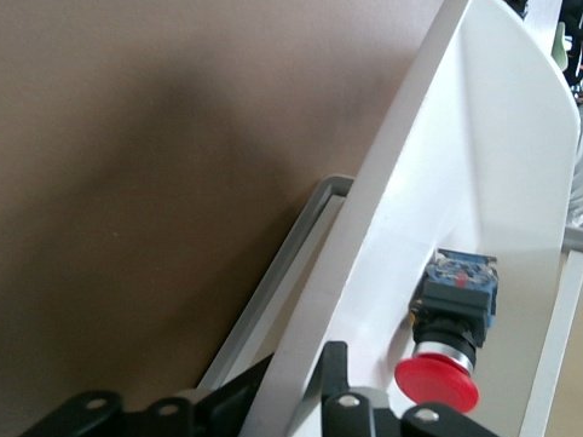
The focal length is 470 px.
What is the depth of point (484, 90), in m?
0.254
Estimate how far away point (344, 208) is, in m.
0.152
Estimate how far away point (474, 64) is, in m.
0.242
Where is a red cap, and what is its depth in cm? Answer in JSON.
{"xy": [427, 377], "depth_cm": 19.4}
